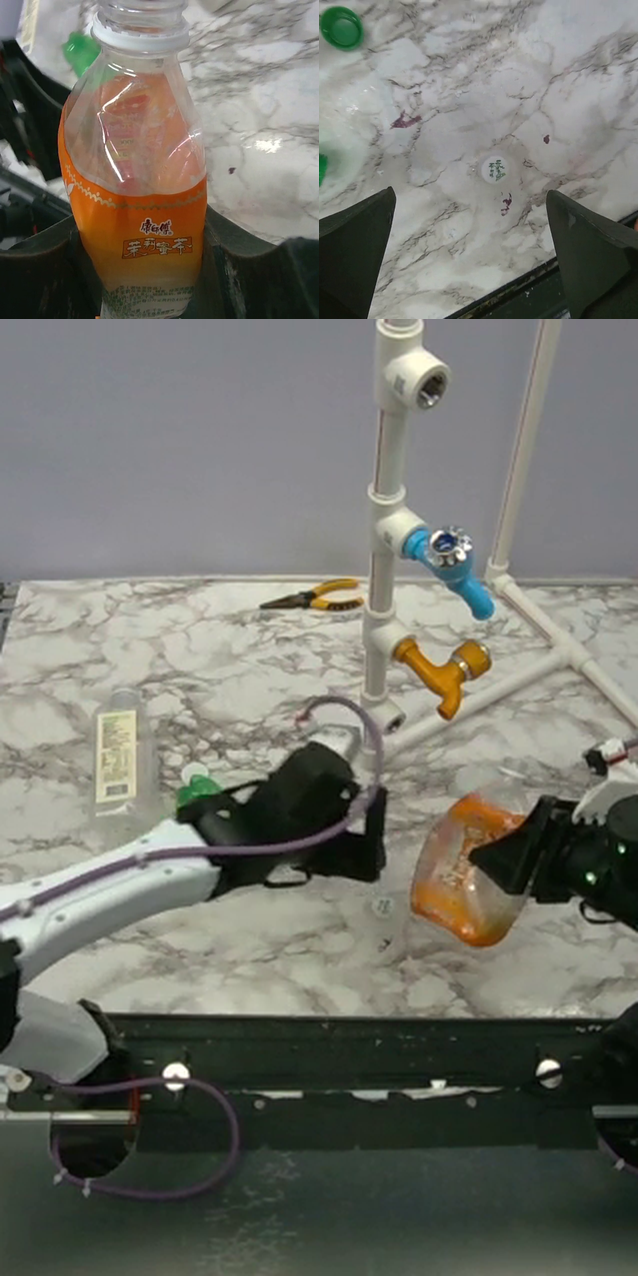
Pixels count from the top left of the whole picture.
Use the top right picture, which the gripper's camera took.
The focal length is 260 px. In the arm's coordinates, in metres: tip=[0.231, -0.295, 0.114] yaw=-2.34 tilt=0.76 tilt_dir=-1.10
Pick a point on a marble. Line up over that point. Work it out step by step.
Marble: at (586, 80)
Where the gripper would land: (441, 165)
Gap right in the image ≈ 0.162 m
Gap up in the image ≈ 0.086 m
Image right, in the arm's axes = (cos(yaw), sin(yaw)) = (cos(-2.34), sin(-2.34)) = (-0.696, -0.718)
Image up, in the arm's axes = (-sin(yaw), cos(yaw)) = (0.718, -0.696)
Move = gap right × image right + gap up × image up = 0.162 × (-0.696, -0.718) + 0.086 × (0.718, -0.696) = (-0.051, -0.176) m
New position = tip + move = (0.231, -0.295) + (-0.051, -0.176) = (0.180, -0.471) m
Distance to move = √((-0.051)² + (-0.176)²) = 0.183 m
Lined up before moving (within 0.02 m)? 0.183 ≥ 0.02, so no
